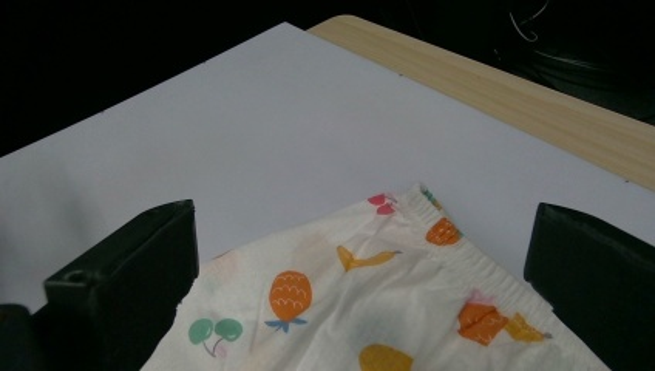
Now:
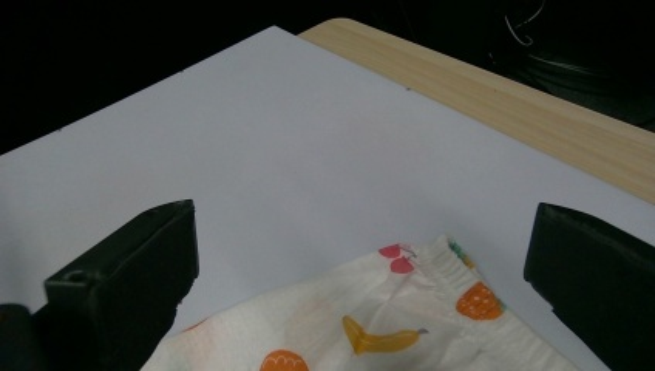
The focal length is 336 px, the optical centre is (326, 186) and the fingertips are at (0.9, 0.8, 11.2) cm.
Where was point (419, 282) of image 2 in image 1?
[398, 221]
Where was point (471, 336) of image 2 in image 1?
[436, 257]
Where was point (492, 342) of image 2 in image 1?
[450, 260]
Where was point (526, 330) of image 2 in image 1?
[476, 250]
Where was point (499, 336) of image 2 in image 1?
[456, 255]
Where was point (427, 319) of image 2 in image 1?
[402, 246]
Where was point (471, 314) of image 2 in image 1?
[437, 241]
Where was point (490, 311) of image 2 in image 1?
[450, 238]
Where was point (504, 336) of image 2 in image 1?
[460, 255]
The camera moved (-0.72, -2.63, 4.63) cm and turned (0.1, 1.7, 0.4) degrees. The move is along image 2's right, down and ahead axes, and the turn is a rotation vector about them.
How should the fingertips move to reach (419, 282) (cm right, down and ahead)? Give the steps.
Match in image 1: (398, 221)
Lens distortion: small
With the camera's turn undone = (398, 221) rotated by (-0.1, -1.7, -0.4) degrees = (388, 221)
Shift in y = 221 - 282 = -61 px
Pixels from centre = 221 - 186 = 35 px
Depth = (focal length * move down - pixels from centre * move ahead) / shift = (336 * (-2.63) - 35 * 4.63) / (-61) = (-883.68 - 162.05) / (-61) = -1045.73 / (-61) = 17.1 cm
Right of the camera = (x - centre x) * depth / focal length = (419 - 326) * 17.1 / 336 = 4.7 cm
Down from the camera = (y - centre y) * depth / focal length = (282 - 186) * 17.1 / 336 = 4.9 cm
Offset = (right, down, depth) - fingertips = (4.7, 4.9, 17.1) - (0.9, 0.8, 11.2) = (3.8, 4.1, 5.9) cm
Would closing now pinch that exact spot? no
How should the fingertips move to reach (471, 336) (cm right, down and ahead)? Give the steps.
Match in image 1: (436, 257)
Lens distortion: small
With the camera's turn undone = (436, 257) rotated by (-0.1, -1.7, -0.4) degrees = (426, 256)
Shift in y = 256 - 336 = -80 px
Pixels from centre = 256 - 186 = 70 px
Depth = (focal length * move down - pixels from centre * move ahead) / shift = (336 * (-2.63) - 70 * 4.63) / (-80) = (-883.68 - 324.1) / (-80) = -1207.78 / (-80) = 15.1 cm
Right of the camera = (x - centre x) * depth / focal length = (471 - 326) * 15.1 / 336 = 6.5 cm
Down from the camera = (y - centre y) * depth / focal length = (336 - 186) * 15.1 / 336 = 6.7 cm
Offset = (right, down, depth) - fingertips = (6.5, 6.7, 15.1) - (0.9, 0.8, 11.2) = (5.6, 5.9, 3.9) cm
Would closing now pinch that exact spot? no
